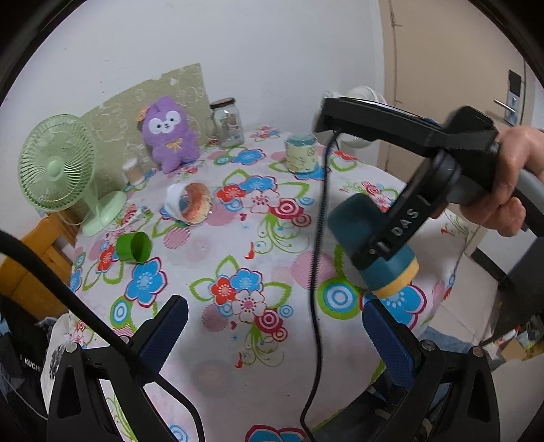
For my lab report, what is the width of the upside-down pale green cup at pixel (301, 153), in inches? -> Just about 2.5 in.
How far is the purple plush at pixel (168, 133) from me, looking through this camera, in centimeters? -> I'd say 46.3 cm.
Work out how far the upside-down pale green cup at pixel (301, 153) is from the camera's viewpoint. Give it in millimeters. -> It's about 373 mm away.
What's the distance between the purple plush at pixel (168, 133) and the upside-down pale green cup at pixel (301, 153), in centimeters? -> approx 36.9 cm
